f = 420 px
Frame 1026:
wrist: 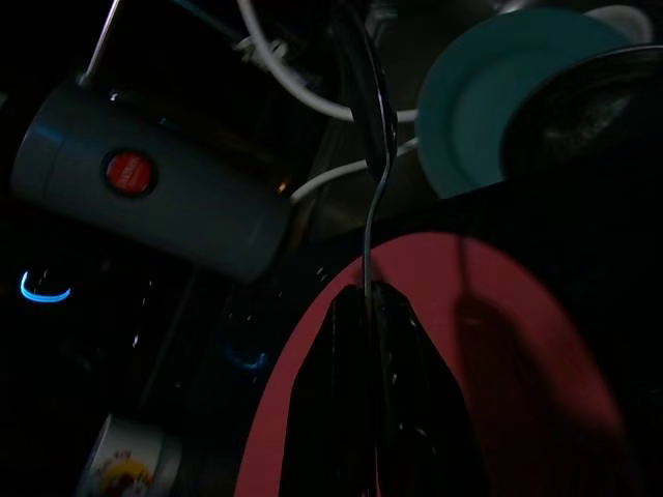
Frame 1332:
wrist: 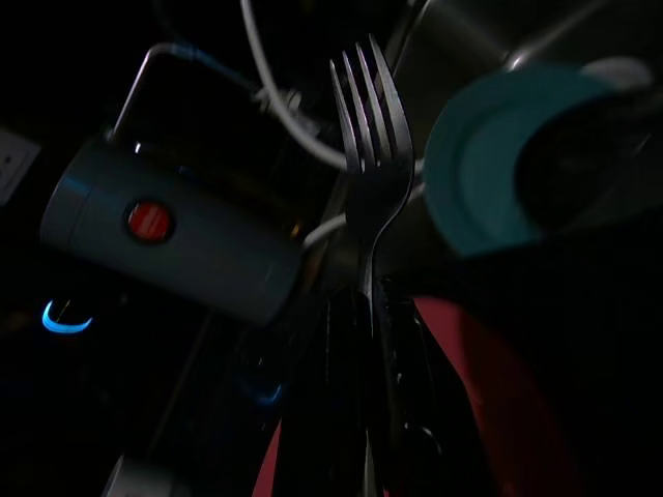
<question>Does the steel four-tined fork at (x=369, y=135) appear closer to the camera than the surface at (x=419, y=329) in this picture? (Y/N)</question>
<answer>N</answer>
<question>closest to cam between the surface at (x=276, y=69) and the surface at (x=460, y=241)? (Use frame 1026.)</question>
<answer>Between the surface at (x=276, y=69) and the surface at (x=460, y=241), the lens is nearest to the surface at (x=460, y=241).</answer>
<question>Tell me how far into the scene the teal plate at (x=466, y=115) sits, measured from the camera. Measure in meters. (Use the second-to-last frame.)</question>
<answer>The teal plate at (x=466, y=115) appears at a camera distance of 0.379 m.</answer>
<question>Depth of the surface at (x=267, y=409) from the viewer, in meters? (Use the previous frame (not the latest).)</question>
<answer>The depth of the surface at (x=267, y=409) is 0.263 m.</answer>
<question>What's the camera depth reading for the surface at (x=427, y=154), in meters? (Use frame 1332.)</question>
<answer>Looking through the camera, the surface at (x=427, y=154) is about 0.396 m away.</answer>
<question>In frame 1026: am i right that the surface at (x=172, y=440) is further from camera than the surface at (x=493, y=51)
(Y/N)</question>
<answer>Y</answer>
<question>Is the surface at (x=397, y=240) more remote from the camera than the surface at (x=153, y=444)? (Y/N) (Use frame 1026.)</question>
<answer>N</answer>
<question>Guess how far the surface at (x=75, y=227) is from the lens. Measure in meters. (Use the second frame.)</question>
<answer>Along the camera's viewing axis, the surface at (x=75, y=227) is 0.369 m out.</answer>
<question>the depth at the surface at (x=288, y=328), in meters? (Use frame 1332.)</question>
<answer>Relative to the camera, the surface at (x=288, y=328) sits at a depth of 0.449 m.</answer>
